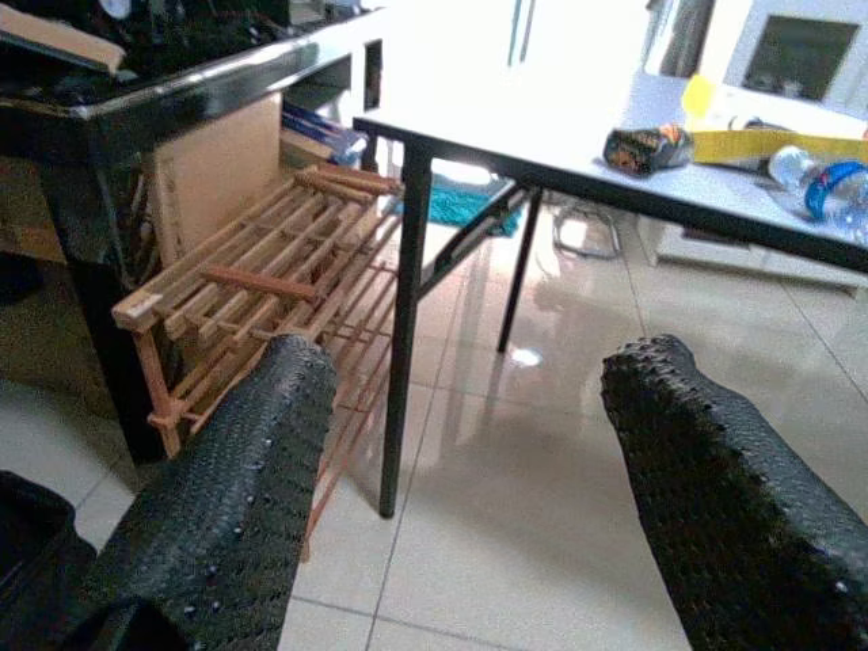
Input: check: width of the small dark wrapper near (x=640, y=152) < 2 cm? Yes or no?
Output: No
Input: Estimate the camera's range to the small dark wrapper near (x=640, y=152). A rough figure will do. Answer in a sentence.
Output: The estimated depth of the small dark wrapper near (x=640, y=152) from the camera is 49 cm.
